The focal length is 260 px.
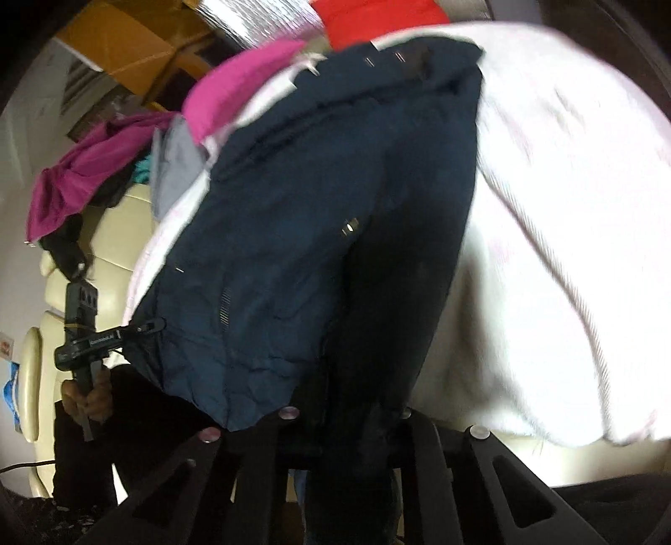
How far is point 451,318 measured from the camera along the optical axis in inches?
5.11

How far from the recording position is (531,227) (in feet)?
0.368

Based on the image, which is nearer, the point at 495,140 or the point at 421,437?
the point at 421,437

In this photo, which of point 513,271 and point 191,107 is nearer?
point 513,271

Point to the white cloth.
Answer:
(565, 251)

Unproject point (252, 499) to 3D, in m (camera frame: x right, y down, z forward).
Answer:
(-0.021, 0.048, 0.043)

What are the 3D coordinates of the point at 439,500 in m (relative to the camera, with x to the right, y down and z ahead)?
(0.023, 0.048, 0.043)

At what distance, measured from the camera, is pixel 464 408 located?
0.109m

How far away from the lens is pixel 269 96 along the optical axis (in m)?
0.507

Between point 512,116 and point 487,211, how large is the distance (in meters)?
0.126

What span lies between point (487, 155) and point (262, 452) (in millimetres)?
207

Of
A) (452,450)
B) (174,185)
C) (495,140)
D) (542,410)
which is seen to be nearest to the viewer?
(452,450)

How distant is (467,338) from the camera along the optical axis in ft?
0.395

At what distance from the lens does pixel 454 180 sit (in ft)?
0.450

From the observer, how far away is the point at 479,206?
0.136 meters

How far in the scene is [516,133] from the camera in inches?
5.56

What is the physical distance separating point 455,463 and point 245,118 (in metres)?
0.790

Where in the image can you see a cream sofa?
[109, 234]
